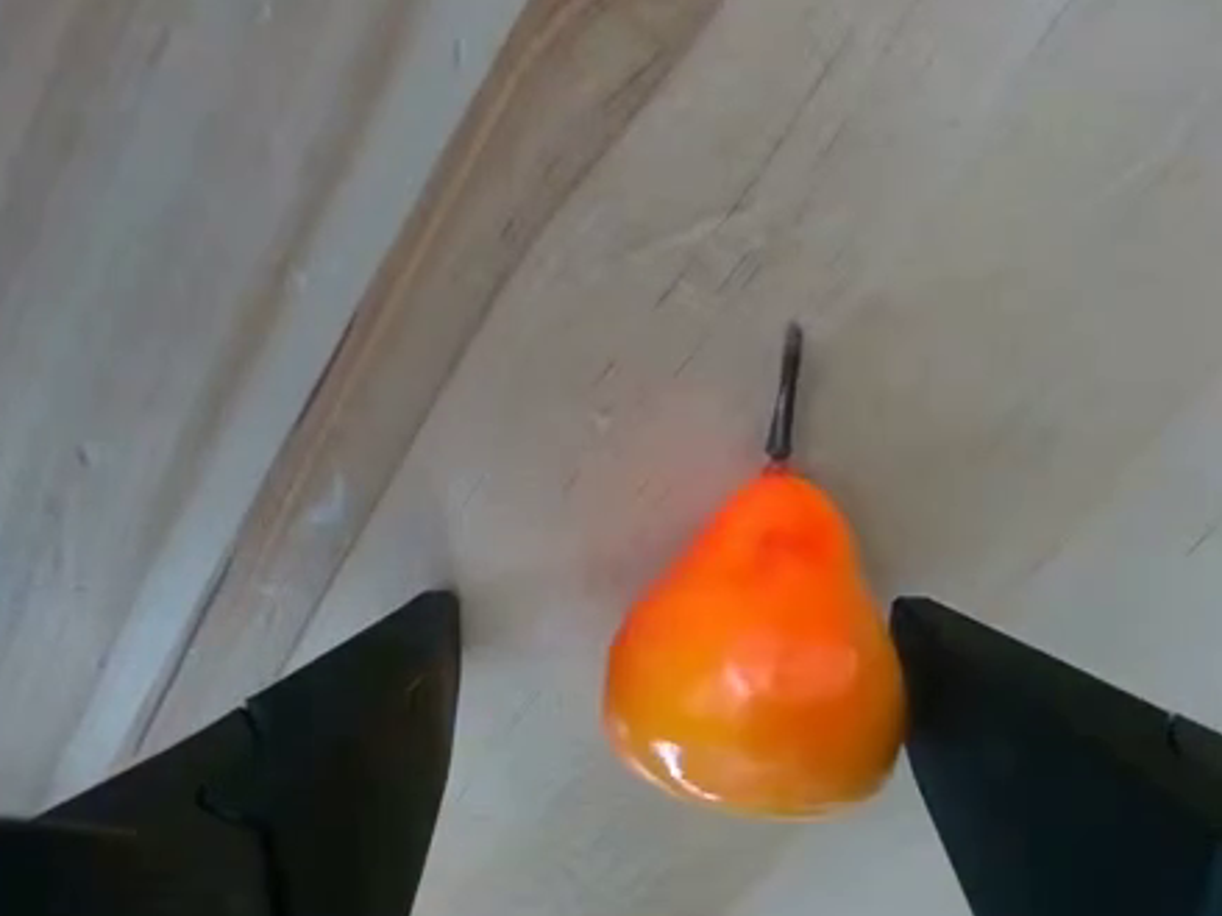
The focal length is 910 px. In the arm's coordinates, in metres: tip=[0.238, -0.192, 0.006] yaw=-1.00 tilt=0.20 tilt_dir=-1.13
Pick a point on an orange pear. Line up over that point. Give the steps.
Orange pear: pixel (755, 655)
Spot straight below the gripper: (670, 645)
Gap right in the picture ≈ 0.003 m
Gap up in the picture ≈ 0.011 m
Picture right, in the arm's axes = (cos(yaw), sin(yaw)) = (cos(-1.00), sin(-1.00)) = (0.540, -0.841)
Picture up, in the arm's axes = (-sin(yaw), cos(yaw)) = (0.841, 0.540)
Move = gap right · picture right + gap up · picture up = 0.003 · (0.540, -0.841) + 0.011 · (0.841, 0.540) = (0.011, 0.003) m
New position = tip + move = (0.238, -0.192) + (0.011, 0.003) = (0.249, -0.189) m
Distance to move = √(0.011² + 0.003²) = 0.011 m
Lined up before moving (within 0.02 m)? 0.011 < 0.02, so yes
